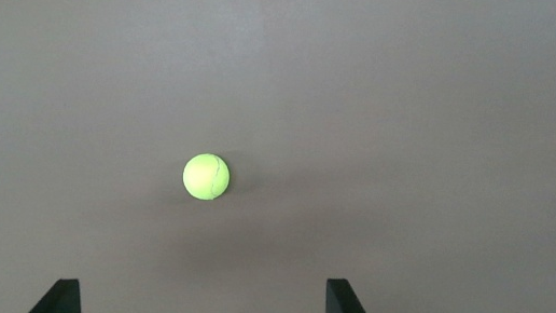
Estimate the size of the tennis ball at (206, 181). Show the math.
Physical span ≈ 6.4 cm
Edges: (206, 153), (206, 199)
Apparent span = 199 - 153 = 46 px
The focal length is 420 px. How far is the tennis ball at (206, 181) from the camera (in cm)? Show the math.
Distance = focal length × physical span / apparent span = 420 × 6.4 / 46 = 58.4 cm
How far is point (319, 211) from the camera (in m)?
0.636
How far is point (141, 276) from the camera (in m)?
0.655
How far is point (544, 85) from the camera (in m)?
0.607
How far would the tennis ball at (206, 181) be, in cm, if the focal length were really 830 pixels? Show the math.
Distance = focal length × physical span / apparent span = 830 × 6.4 / 46 = 115.5 cm
